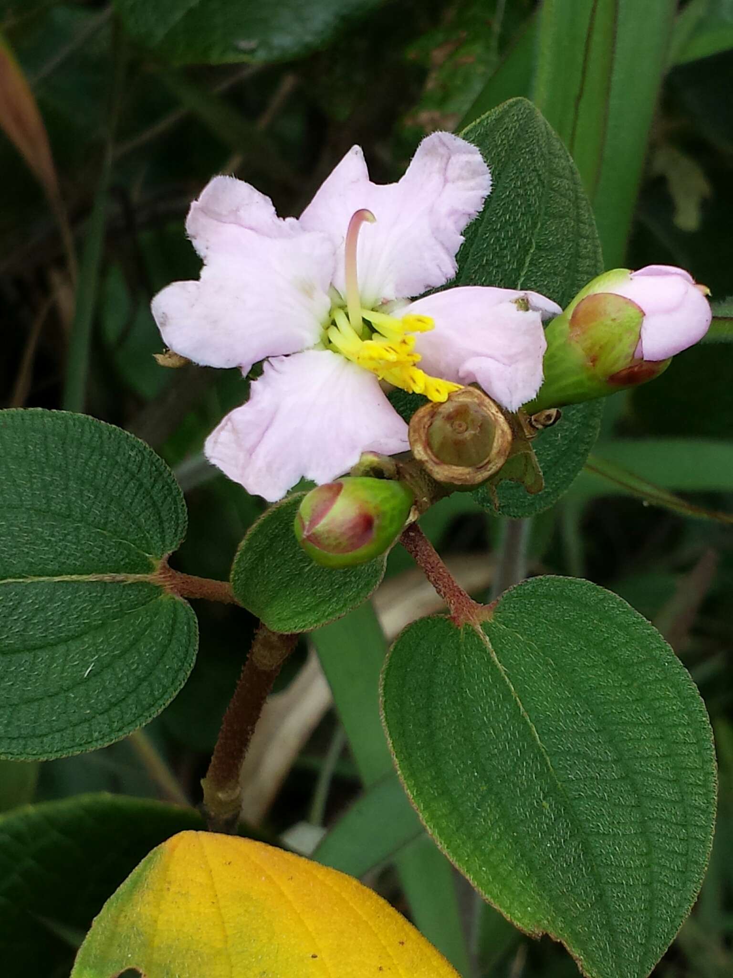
Compute the norm of the vector from the flower petal at (304, 424) to the flower bud at (621, 334). [inches] 1 in.
What distance is the reddish hairy stem at (242, 727) from the camera at in inches? 5 in.
Among the green leaf at (536, 260) and the flower bud at (621, 334), which one is larger lengthwise? The green leaf.
In the real world, how wide is the pale pink flower at (346, 312) in inches? 1 in.
